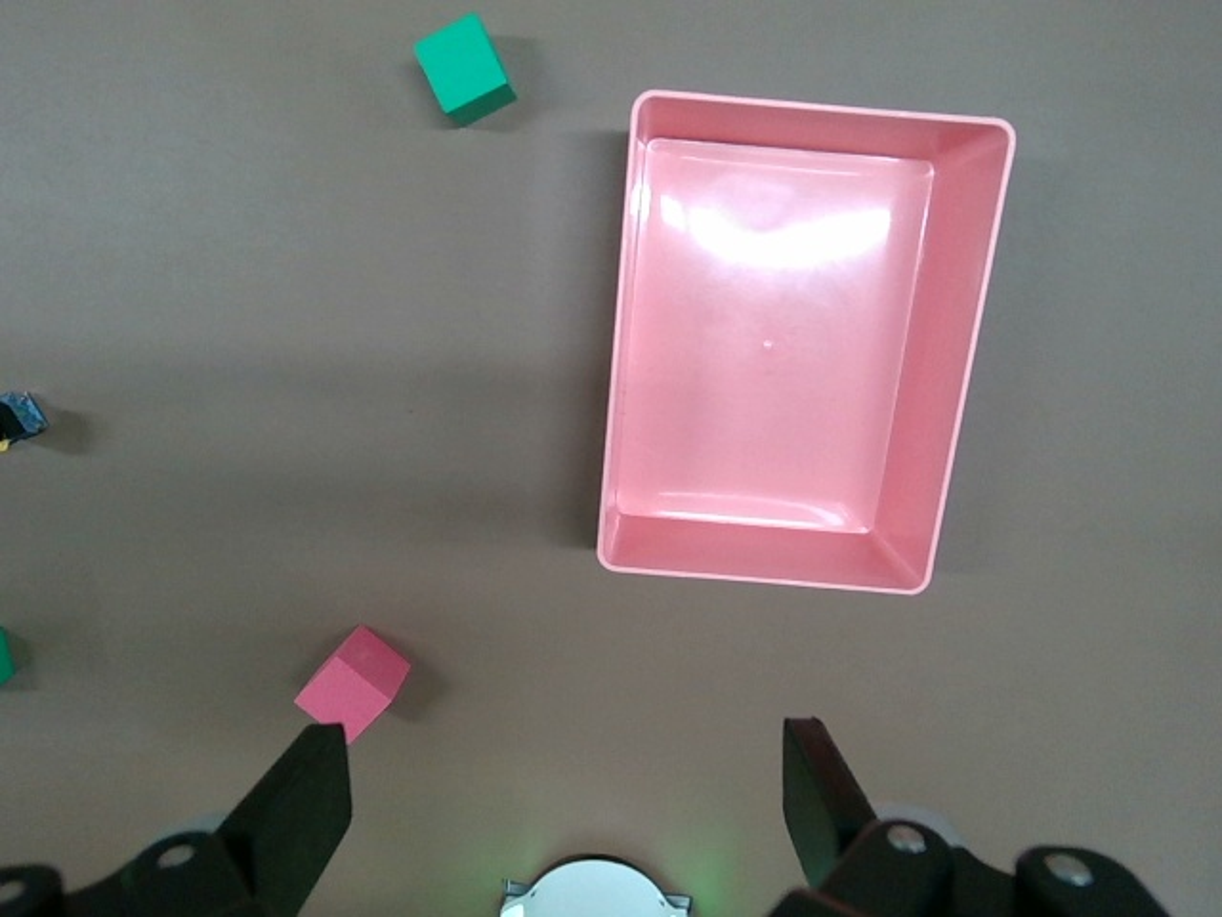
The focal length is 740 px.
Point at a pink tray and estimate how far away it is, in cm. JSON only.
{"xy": [808, 243], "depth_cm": 56.7}
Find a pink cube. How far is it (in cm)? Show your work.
Position in the image: (358, 682)
Edge pixels: (326, 661), (384, 710)
Size in the image = sqrt((384 - 326)**2 + (710 - 661)**2) = 76 px
Real size ~ 6.3 cm
Distance = focal length * real size / size in the image = 740 * 6.3 / 76 = 61.3 cm
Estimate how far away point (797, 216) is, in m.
0.562
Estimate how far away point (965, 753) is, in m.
0.676
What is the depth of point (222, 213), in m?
0.574
